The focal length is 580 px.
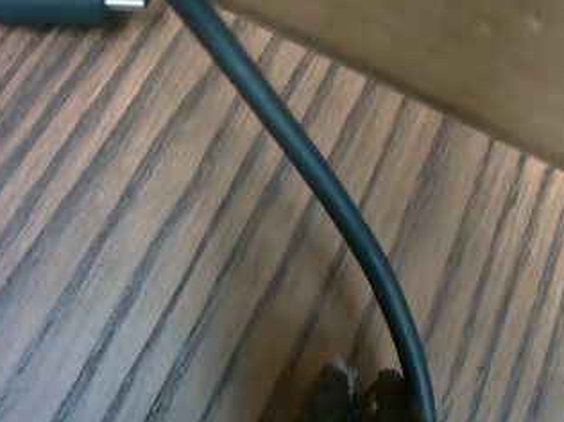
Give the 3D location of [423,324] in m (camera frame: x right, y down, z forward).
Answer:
(0.026, 0.020, 0.103)

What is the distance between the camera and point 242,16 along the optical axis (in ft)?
0.379

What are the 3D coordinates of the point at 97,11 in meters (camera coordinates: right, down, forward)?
(-0.032, -0.036, 0.108)

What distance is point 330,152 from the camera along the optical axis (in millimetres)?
109

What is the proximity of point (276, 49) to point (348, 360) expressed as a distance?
0.198 feet

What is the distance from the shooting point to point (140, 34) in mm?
113

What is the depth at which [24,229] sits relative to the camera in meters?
0.104

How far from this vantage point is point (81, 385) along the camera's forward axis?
0.323 ft

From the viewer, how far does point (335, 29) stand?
0.105 metres

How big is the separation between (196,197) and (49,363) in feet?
0.114

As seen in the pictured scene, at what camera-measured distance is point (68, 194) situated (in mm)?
105

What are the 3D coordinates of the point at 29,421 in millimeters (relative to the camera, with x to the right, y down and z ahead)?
(-38, 32, 97)

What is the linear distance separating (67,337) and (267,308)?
1.26 inches

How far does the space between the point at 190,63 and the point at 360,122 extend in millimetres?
34

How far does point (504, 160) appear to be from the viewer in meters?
0.111

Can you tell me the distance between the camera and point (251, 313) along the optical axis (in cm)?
10.2

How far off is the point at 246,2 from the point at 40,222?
0.054 m
